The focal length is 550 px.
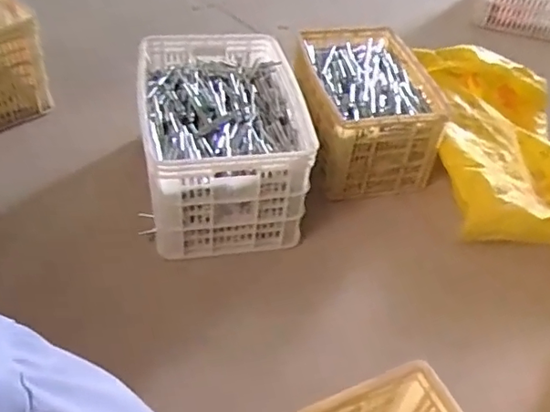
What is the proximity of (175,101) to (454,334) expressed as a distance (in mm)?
925

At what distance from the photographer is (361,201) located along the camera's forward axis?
5.232 feet

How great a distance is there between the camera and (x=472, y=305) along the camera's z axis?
1.339m

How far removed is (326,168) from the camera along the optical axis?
5.046 ft

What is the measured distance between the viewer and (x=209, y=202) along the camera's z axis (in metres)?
1.260

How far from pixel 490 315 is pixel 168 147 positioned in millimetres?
855

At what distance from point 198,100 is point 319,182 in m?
0.408

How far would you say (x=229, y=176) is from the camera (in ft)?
3.976

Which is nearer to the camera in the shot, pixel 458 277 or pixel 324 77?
pixel 458 277

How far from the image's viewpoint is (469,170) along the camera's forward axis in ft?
4.709

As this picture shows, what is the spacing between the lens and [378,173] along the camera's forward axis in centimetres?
153.8

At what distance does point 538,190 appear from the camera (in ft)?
4.937

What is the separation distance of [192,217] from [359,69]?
0.696 meters

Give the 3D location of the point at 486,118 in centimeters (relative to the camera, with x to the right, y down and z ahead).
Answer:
(60.8, -25.3, 159.2)

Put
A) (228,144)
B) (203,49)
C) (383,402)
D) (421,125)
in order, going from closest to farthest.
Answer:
(383,402)
(228,144)
(421,125)
(203,49)

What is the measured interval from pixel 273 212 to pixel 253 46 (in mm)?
577

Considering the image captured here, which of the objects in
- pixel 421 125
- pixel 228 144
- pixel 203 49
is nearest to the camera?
pixel 228 144

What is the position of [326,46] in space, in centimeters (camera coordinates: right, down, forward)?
(17.6, -54.4, 188.2)

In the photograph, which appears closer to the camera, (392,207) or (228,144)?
(228,144)

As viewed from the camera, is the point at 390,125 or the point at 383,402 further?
the point at 390,125

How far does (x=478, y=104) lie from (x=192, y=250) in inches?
37.32

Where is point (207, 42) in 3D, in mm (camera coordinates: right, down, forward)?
(-202, -489, 1656)

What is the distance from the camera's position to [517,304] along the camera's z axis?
50.20 inches
